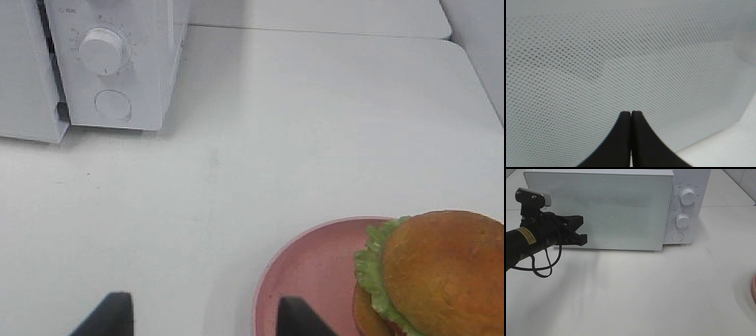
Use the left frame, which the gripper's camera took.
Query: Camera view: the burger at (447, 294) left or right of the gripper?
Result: right
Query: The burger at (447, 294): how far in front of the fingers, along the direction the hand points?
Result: approximately 6 inches
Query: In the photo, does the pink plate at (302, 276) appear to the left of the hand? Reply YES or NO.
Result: NO
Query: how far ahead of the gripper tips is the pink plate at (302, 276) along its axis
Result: approximately 10 inches
